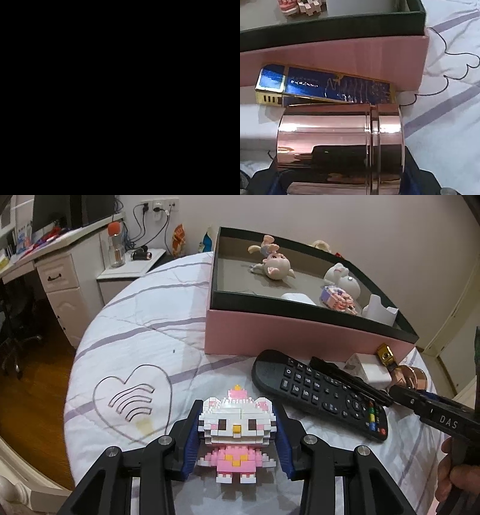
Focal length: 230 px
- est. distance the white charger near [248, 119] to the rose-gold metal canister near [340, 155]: 0.067m
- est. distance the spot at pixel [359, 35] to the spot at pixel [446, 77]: 0.073m
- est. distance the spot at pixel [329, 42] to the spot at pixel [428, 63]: 0.078m
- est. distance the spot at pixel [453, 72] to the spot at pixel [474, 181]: 0.075m
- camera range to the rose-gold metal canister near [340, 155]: 0.090m
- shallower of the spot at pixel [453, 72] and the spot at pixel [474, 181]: the spot at pixel [474, 181]
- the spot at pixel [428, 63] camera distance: 0.156m
